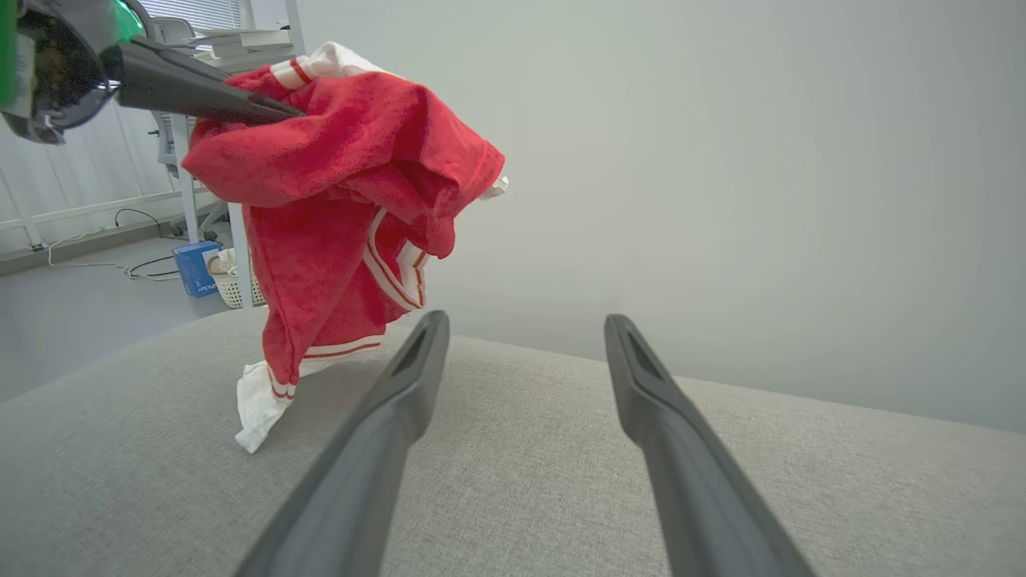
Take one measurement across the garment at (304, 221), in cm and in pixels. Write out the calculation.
Real size ~ 16.4 cm
Edges: (218, 121), (391, 322)
Size in the image = sqrt((391 - 218)**2 + (322 - 121)**2) = 265 px
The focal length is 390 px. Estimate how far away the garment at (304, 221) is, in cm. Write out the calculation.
Depth = focal length * real size / size in the image = 390 * 16.4 / 265 = 24.1 cm
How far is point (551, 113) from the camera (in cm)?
53.4
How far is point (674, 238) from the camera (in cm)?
52.7
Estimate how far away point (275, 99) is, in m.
0.216
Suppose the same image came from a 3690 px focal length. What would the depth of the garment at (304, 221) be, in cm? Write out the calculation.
Depth = focal length * real size / size in the image = 3690 * 16.4 / 265 = 228.4 cm
